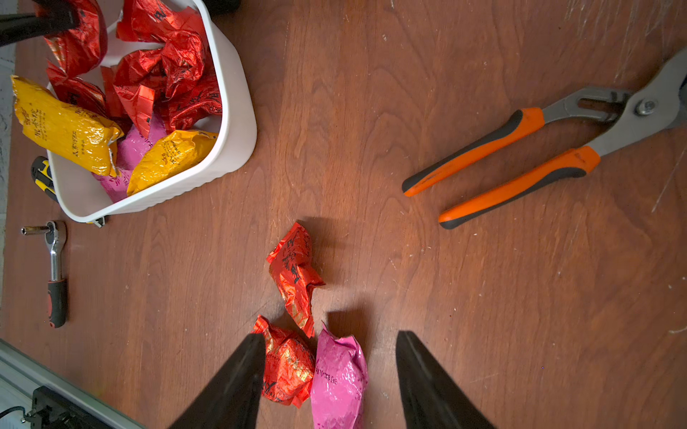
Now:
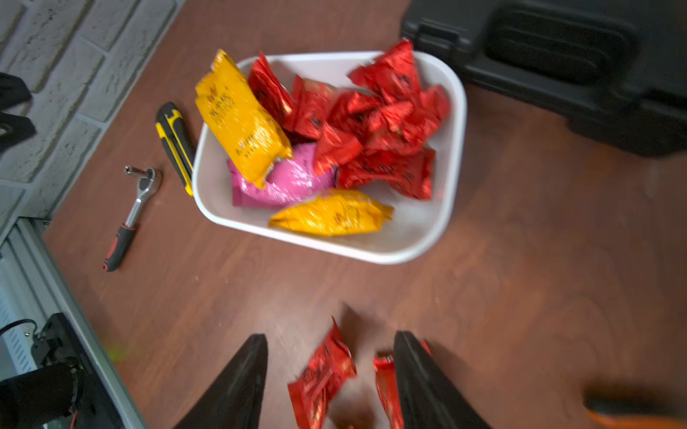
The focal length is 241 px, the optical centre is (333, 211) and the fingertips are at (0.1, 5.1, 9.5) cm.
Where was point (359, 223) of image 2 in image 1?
[178, 151]
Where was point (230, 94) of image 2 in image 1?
[36, 107]
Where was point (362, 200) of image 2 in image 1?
[175, 132]
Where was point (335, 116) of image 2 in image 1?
[130, 78]
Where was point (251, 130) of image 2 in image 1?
[70, 128]
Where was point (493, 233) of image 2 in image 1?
[309, 106]
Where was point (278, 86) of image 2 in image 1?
[78, 81]
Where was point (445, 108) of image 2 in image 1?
[196, 21]
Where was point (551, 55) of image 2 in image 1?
out of view
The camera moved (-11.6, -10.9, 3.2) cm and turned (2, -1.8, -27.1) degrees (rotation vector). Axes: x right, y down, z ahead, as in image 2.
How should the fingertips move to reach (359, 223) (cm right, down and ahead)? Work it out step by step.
Match in image 1: (178, 151)
Lens distortion: small
With the camera's turn undone = (178, 151) rotated by (-2, 1.8, 27.1) degrees = (231, 100)
Parallax in x = 231 − 359 = -128 px
Pixels from centre = 231 − 333 = -102 px
Depth = (focal length × move right − pixels from centre × move ahead) ÷ parallax = (241 × (-11.6) − (-102) × 3.2) ÷ (-128) = (-2795.6 − (-326.4)) ÷ (-128) = -2469.2 ÷ (-128) = 19.3 cm
Right of the camera = (x − centre x) × depth ÷ focal length = (359 − 333) × 19.3 ÷ 241 = 2.1 cm
Down from the camera = (y − centre y) × depth ÷ focal length = (223 − 211) × 19.3 ÷ 241 = 1.0 cm
Offset = (right, down, depth) − fingertips = (2.1, 1.0, 19.3) − (0.1, 5.1, 9.5) = (2.0, -4.1, 9.8) cm
Is that point where the fingertips would close? no
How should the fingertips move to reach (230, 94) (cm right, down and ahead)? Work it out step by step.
Match in image 1: (36, 107)
Lens distortion: small
With the camera's turn undone = (36, 107) rotated by (-2, 1.8, 27.1) degrees = (133, 5)
Parallax in x = 133 − 230 = -97 px
Pixels from centre = 133 − 333 = -200 px
Depth = (focal length × move right − pixels from centre × move ahead) ÷ parallax = (241 × (-11.6) − (-200) × 3.2) ÷ (-97) = (-2795.6 − (-640)) ÷ (-97) = -2155.6 ÷ (-97) = 22.2 cm
Right of the camera ≈ -9.4 cm
Down from the camera ≈ -10.0 cm
Offset = (right, down, depth) − fingertips = (-9.4, -10.0, 22.2) − (0.1, 5.1, 9.5) = (-9.5, -15.1, 12.7) cm
Is that point where the fingertips would close? no
